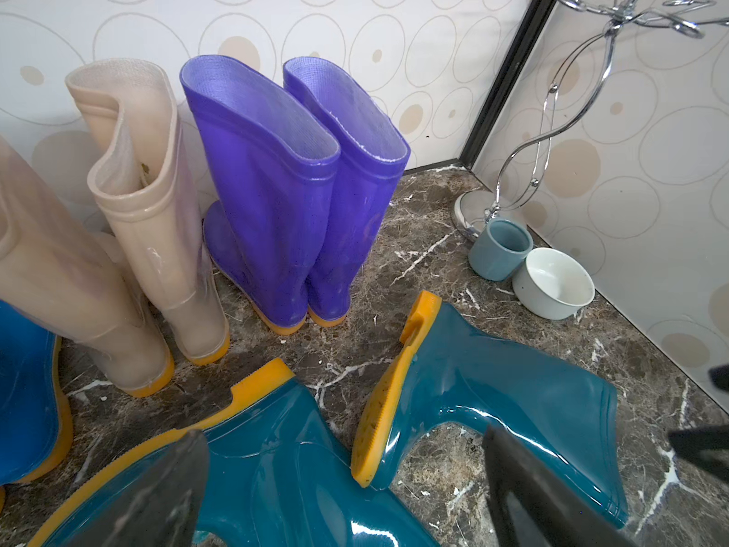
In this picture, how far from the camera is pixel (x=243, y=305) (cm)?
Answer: 42.9
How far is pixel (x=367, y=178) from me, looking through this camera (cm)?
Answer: 22.5
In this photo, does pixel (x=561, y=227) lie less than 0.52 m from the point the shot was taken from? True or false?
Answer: False
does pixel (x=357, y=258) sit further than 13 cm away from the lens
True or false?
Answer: True
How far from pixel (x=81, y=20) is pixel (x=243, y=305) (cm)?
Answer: 34.1
